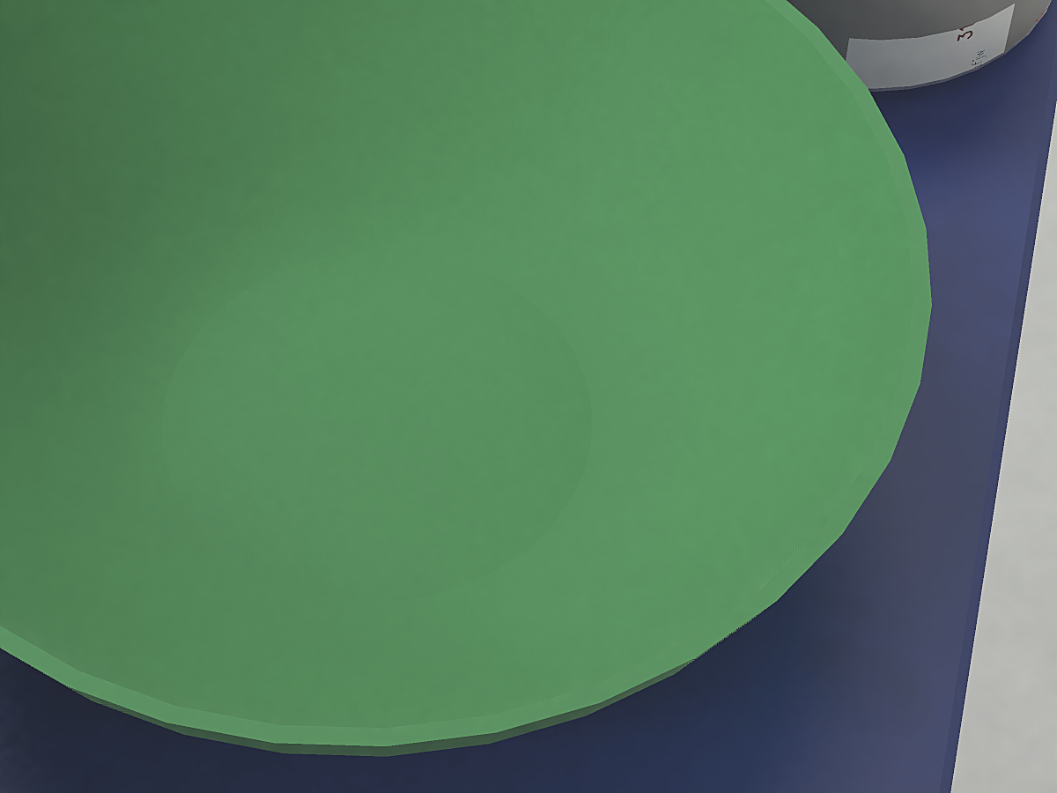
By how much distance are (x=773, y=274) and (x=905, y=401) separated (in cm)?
5.8

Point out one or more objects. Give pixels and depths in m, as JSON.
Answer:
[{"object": "bowl", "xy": [432, 351], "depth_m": 0.500}]

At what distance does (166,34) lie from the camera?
20.01 inches

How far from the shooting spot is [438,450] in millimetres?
487

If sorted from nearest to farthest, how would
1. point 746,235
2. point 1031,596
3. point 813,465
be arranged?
point 813,465, point 746,235, point 1031,596

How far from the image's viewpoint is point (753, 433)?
1.554ft

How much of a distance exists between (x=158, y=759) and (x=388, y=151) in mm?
129

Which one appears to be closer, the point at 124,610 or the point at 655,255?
the point at 124,610

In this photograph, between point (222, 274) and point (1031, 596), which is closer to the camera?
point (222, 274)

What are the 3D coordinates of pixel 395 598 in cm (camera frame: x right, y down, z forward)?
(-2.3, 3.4, 46.9)

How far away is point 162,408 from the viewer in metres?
0.491

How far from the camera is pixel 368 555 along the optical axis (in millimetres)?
474

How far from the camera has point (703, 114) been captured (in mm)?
501

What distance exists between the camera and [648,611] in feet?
1.483

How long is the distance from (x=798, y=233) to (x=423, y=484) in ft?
0.260

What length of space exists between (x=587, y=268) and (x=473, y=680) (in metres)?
0.094

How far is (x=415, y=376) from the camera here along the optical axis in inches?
19.54

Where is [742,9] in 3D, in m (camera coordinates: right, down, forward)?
(0.038, -0.069, 0.491)
